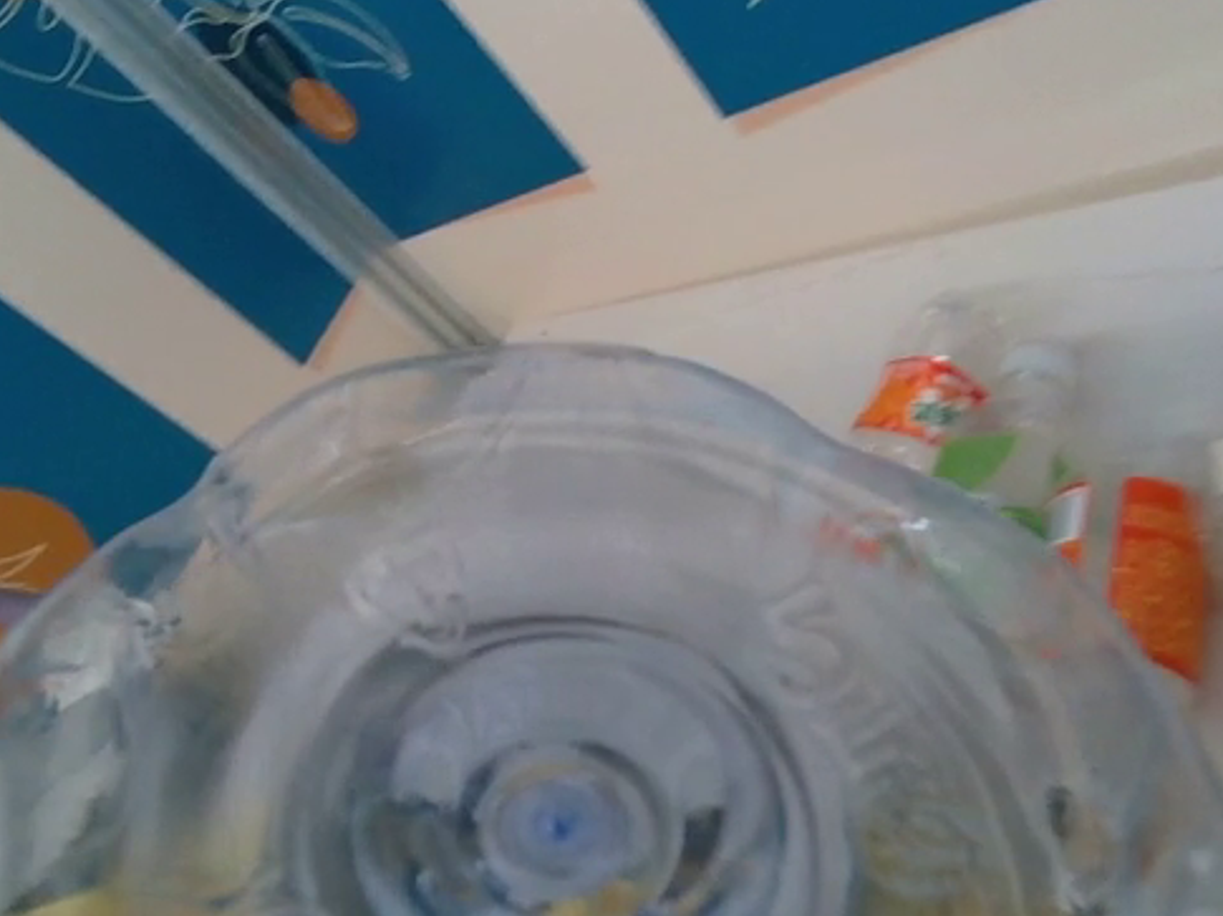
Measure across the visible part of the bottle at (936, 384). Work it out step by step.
Actual size ≈ 4.9 cm
Edges: (890, 361), (978, 405)
Size in pixels = √((978 - 890)² + (405 - 361)²) = 98 px
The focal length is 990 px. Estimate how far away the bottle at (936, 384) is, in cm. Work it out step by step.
Depth = focal length × actual size / size in pixels = 990 × 4.9 / 98 = 49.5 cm
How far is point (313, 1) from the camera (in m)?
0.69
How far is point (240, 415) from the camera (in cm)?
83.7
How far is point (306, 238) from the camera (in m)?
0.88
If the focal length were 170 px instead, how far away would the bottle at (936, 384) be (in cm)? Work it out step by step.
Depth = focal length × actual size / size in pixels = 170 × 4.9 / 98 = 8.5 cm
